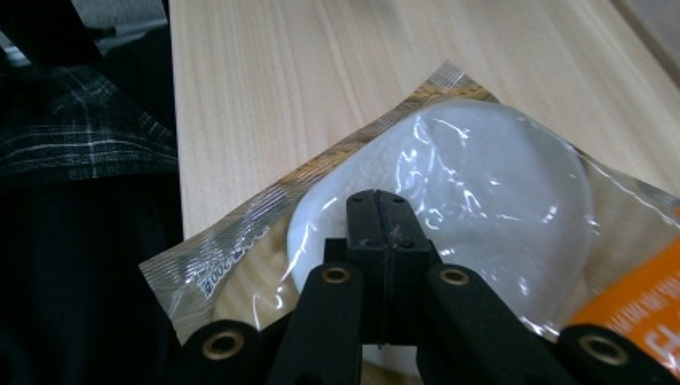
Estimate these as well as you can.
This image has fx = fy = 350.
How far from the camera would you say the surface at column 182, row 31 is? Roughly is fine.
187 millimeters
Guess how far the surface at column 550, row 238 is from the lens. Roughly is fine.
115 millimeters
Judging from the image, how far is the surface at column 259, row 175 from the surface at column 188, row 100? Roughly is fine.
57 millimeters
